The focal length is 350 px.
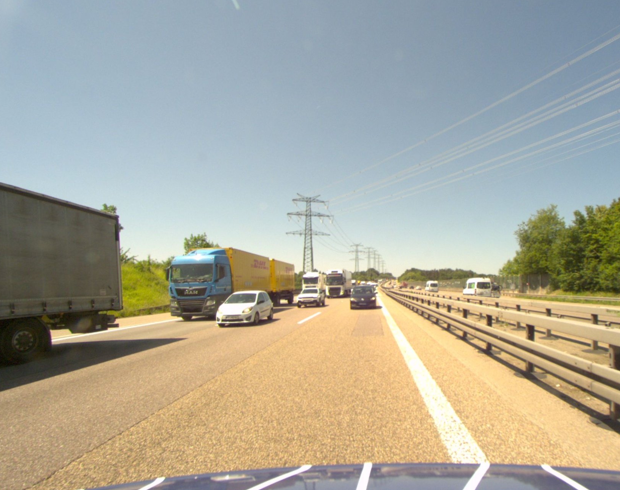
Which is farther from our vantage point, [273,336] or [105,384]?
[273,336]

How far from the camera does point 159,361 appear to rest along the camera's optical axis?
8.60 meters

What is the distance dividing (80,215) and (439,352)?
10145 mm

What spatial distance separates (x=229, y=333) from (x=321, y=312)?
894 centimetres

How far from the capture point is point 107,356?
991 centimetres

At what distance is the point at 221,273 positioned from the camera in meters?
18.6

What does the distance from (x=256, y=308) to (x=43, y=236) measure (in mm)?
7450

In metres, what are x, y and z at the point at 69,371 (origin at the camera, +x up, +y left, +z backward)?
(-2.81, 5.12, -8.27)

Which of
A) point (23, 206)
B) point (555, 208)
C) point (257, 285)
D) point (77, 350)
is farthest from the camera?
point (555, 208)

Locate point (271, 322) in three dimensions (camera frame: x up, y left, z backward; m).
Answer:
(-3.80, 1.69, -16.83)

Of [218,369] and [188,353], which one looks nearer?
[218,369]

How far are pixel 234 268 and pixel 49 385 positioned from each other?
45.3 feet

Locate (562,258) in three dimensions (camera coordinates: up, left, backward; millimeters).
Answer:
(-1627, -34789, -42470)

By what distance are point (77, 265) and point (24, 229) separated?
5.13ft

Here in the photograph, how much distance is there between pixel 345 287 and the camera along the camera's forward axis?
4656 cm

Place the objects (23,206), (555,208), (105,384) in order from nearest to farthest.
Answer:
1. (105,384)
2. (23,206)
3. (555,208)

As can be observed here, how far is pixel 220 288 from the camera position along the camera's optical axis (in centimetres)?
1869

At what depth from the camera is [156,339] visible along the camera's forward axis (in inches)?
507

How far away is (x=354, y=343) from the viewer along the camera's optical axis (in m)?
9.69

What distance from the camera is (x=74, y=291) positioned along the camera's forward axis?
1020 centimetres

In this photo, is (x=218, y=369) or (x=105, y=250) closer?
(x=218, y=369)

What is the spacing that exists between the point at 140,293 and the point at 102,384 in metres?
27.0

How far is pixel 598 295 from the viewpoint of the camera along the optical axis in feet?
115
